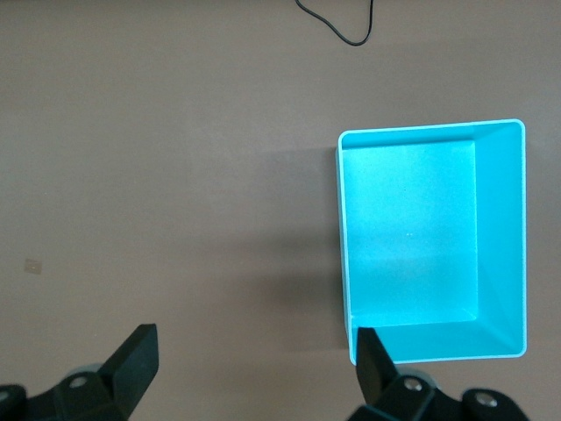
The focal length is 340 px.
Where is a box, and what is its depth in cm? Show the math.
Pixel: (500, 254)
Endpoints: (429, 126), (441, 361)
Size in the image = √((441 − 429)² + (361 − 126)²) = 235 px
Real size ≈ 31.7 cm
Distance = focal length × real size / size in the image = 340 × 31.7 / 235 = 45.9 cm
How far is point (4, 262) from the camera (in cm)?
56.2
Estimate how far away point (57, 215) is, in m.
0.55
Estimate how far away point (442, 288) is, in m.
0.55
